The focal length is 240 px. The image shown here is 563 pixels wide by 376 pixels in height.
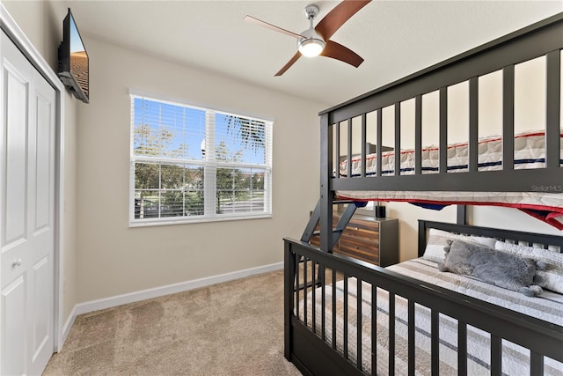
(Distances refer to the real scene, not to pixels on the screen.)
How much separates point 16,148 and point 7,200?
0.28 m

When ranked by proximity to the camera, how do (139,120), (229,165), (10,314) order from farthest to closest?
(229,165) > (139,120) > (10,314)

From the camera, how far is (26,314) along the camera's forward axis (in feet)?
4.65

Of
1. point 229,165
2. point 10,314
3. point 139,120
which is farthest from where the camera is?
point 229,165

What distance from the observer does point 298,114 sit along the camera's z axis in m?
3.86

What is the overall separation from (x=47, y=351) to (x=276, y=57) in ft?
10.6

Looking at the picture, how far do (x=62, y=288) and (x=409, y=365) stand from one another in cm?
244

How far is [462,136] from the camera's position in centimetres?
285

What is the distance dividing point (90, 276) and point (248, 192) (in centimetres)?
195

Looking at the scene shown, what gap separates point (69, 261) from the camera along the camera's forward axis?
2115mm

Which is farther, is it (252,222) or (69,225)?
(252,222)

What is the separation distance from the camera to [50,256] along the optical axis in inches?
69.3

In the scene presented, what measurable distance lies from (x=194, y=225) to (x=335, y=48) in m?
2.42

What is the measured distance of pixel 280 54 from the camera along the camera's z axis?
267 centimetres

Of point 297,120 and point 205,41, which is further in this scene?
point 297,120

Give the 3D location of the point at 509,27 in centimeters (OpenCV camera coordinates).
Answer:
(207, -145, 220)

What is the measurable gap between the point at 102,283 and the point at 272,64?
9.85 feet

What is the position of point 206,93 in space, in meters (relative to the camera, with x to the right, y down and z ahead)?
(-0.95, -1.19, 3.06)

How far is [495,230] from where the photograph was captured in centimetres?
249

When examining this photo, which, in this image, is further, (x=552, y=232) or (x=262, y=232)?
(x=262, y=232)

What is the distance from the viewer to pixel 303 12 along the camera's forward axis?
2.05m

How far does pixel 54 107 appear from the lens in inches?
72.0

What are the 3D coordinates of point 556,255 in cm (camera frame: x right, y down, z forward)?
(222, 55, 196)
